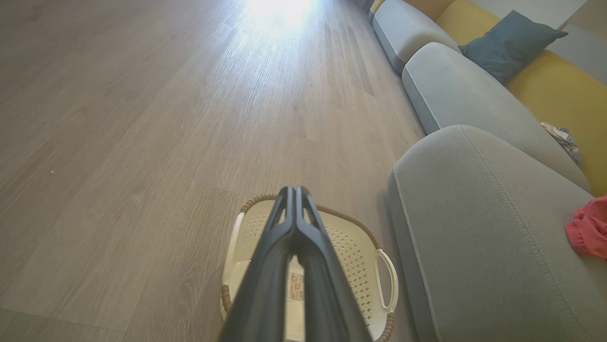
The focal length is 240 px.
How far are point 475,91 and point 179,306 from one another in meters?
1.36

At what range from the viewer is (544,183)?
51.0 cm

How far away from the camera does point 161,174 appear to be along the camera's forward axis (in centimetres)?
54.1

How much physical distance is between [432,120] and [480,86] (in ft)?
0.84

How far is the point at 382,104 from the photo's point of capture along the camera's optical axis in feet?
4.43

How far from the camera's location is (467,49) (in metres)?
1.65

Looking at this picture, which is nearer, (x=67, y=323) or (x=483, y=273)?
(x=67, y=323)

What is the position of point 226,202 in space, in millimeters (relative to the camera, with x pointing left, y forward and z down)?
(186, 567, 75)

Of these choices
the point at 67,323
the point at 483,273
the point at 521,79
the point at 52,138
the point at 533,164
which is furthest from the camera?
the point at 521,79

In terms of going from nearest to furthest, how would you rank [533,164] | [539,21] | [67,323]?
[67,323] → [533,164] → [539,21]

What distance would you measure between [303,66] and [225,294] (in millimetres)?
1132

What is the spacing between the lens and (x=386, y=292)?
1.422ft

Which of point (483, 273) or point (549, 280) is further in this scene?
point (483, 273)

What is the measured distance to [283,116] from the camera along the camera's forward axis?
0.88 meters

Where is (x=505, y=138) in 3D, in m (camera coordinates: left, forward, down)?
(-0.781, 0.900, -0.124)

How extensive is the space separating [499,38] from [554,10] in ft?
2.48

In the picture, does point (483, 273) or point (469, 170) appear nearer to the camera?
point (483, 273)

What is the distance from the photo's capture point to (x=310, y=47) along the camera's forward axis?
141.2 centimetres

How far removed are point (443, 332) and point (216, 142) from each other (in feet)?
2.23

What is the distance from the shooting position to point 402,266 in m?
0.63

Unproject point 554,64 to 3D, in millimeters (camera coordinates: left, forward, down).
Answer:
(-1456, 1294, -616)

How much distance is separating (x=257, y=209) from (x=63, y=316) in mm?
330

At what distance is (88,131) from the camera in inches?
20.71
